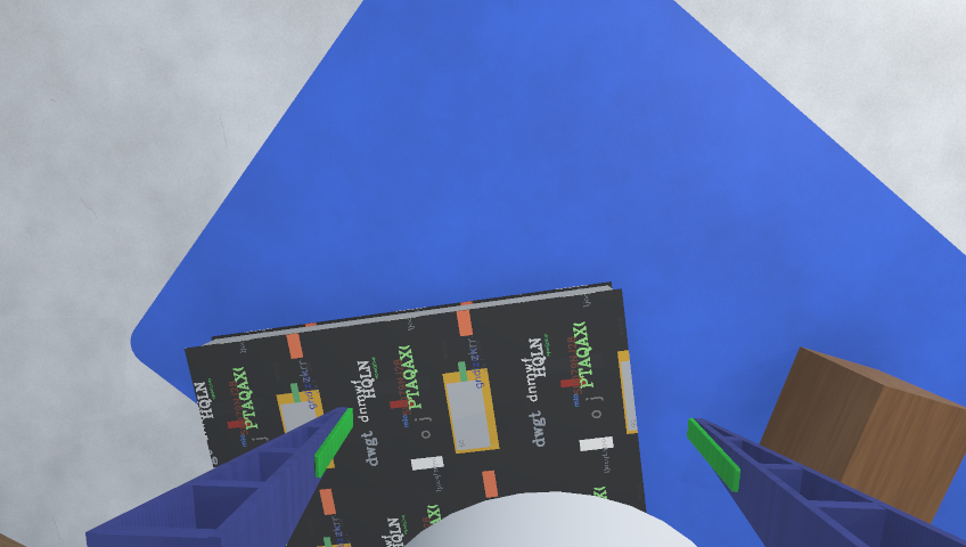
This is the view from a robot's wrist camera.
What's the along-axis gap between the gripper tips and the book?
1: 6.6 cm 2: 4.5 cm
1
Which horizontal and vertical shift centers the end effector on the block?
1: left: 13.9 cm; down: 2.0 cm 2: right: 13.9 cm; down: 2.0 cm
2
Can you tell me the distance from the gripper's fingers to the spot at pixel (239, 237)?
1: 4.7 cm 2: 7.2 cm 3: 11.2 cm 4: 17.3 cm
4
